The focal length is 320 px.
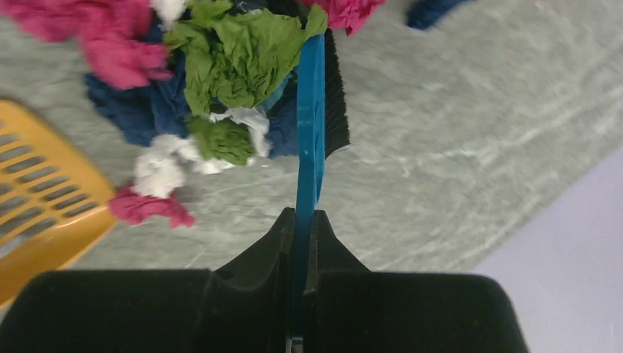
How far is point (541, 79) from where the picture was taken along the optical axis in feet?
0.855

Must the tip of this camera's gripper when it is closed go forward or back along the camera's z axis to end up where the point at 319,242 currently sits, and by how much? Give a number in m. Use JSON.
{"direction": "back", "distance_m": 0.050}

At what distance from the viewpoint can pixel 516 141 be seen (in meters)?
0.305

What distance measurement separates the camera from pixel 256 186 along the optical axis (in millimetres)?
243

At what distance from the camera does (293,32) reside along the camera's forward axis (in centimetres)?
14.0

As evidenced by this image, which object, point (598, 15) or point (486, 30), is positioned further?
point (598, 15)

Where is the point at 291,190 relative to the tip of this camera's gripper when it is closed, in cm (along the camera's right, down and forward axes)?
(-1.5, -0.7, 10.8)

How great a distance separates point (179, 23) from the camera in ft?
0.456

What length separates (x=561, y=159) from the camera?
35.2cm

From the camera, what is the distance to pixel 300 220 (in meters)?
0.117

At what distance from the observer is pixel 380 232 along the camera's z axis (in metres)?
0.337

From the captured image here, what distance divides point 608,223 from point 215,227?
1.513ft

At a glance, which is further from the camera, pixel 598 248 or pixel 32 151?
pixel 598 248

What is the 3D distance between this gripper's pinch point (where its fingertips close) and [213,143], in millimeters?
73

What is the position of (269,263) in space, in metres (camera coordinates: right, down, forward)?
(-0.012, 0.023, 0.082)

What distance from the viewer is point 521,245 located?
17.95 inches

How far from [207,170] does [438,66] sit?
0.562 ft

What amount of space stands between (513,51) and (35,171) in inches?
12.84

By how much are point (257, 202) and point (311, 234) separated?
0.155m

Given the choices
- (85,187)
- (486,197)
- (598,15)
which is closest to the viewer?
(85,187)

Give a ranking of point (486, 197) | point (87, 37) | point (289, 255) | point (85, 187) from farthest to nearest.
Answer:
point (486, 197), point (85, 187), point (87, 37), point (289, 255)

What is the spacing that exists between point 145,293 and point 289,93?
0.158m

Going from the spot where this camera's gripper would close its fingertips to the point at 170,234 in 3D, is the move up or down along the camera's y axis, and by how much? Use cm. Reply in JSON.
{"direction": "down", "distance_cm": 2.8}

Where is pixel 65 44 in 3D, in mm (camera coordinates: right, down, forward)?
(-120, -62, 150)

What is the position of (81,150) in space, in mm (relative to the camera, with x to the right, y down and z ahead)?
(-139, -14, 185)

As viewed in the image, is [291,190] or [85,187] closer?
[85,187]

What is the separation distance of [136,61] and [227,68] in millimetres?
38
